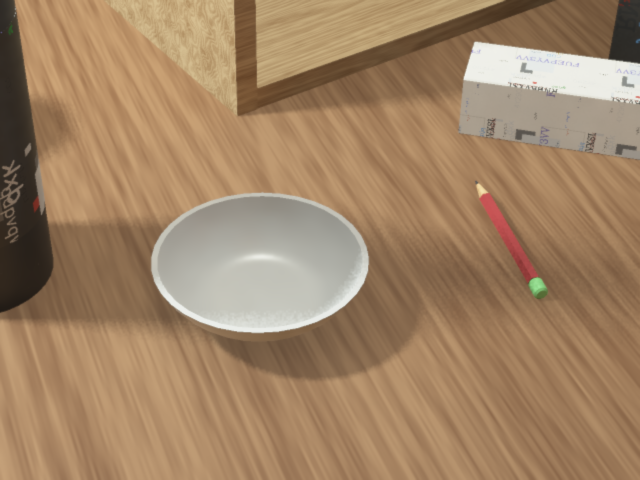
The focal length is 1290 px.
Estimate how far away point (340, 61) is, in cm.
81.8
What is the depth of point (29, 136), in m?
0.617
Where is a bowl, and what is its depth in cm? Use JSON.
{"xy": [259, 265], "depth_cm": 67.5}
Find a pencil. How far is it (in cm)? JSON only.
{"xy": [512, 244], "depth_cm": 68.7}
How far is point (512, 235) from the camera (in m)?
0.693
